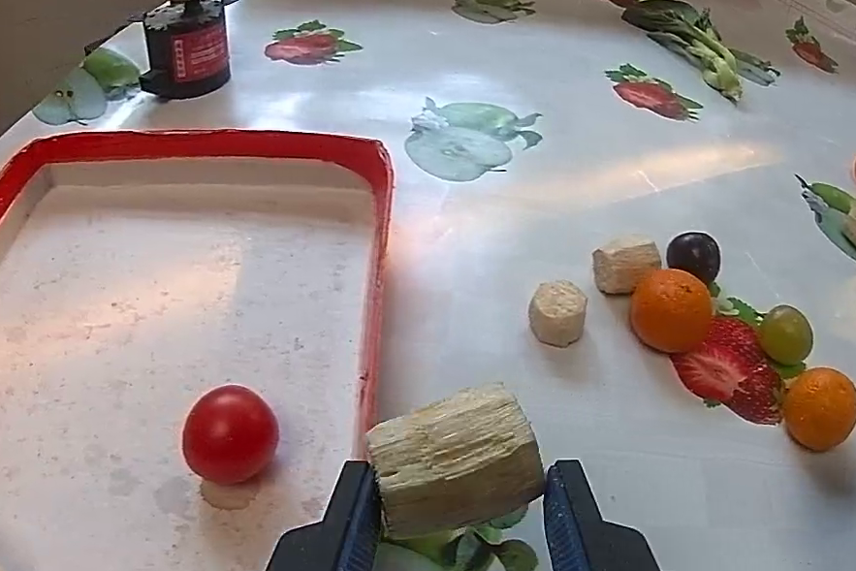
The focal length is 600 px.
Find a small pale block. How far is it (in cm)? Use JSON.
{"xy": [454, 464], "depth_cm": 11.5}
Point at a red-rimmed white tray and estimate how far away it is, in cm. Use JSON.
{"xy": [120, 276], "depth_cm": 23.7}
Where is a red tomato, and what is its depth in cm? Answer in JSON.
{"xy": [228, 429], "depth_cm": 17.0}
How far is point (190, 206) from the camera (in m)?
0.274
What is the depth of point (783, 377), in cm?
24.8
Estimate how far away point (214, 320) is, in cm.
22.9
